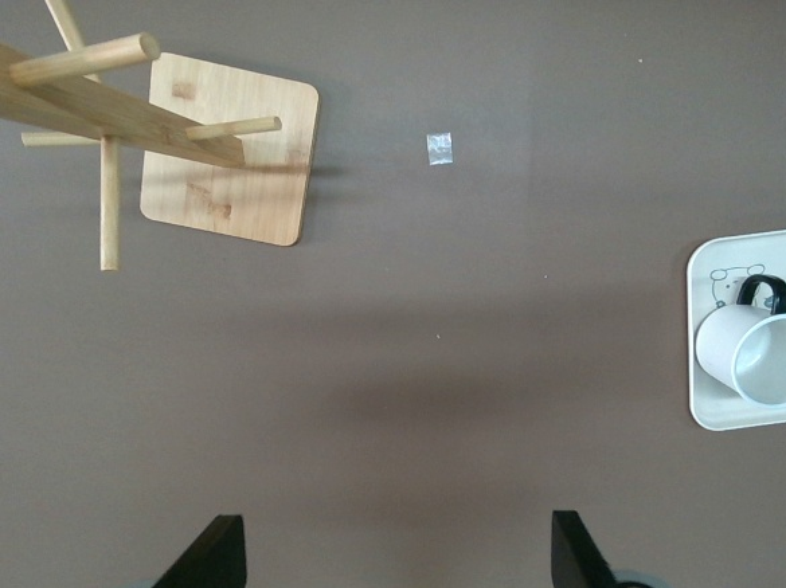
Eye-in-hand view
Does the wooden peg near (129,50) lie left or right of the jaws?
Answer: The answer is left.
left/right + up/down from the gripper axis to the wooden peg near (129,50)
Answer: You'd move 10.8 cm to the left and 16.7 cm up.
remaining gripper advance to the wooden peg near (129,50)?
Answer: Something like 5.1 cm.
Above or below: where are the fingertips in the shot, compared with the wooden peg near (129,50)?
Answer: The fingertips appear below the wooden peg near (129,50) in the shot.
